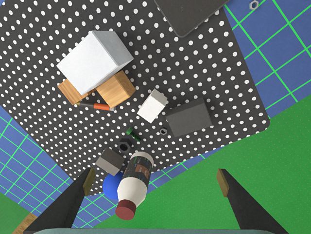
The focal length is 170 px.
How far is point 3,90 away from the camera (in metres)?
0.35

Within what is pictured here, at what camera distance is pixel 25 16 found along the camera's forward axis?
0.28 metres

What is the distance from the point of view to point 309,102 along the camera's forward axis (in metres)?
0.86

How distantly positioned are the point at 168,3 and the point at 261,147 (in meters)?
1.03

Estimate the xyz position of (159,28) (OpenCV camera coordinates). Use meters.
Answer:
(0.006, -0.132, 0.257)

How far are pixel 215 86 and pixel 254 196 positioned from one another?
3.985ft

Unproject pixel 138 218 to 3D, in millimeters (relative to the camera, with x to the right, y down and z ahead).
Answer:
(-146, 860, 1461)

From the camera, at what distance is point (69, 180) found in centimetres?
43.4

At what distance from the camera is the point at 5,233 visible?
191.8 centimetres

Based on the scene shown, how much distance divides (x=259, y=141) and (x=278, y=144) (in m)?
0.10

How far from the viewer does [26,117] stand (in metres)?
0.37

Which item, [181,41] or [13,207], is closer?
[181,41]

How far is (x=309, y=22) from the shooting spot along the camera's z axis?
228 millimetres

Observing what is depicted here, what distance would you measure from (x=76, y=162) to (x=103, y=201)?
134 millimetres

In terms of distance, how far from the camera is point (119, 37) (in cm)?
27.1

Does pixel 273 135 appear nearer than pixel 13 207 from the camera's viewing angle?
Yes

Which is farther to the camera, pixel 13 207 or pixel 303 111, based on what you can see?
pixel 13 207
